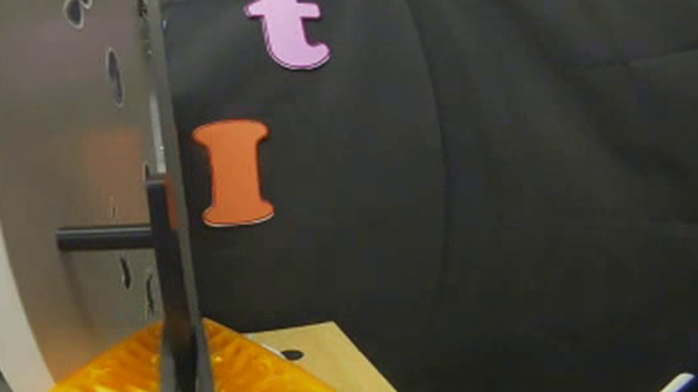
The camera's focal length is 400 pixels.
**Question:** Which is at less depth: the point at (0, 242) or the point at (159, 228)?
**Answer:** point at (0, 242)

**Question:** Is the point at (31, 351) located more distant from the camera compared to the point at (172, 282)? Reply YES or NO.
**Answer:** NO

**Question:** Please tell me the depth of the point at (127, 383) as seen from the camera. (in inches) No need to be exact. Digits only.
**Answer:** 3

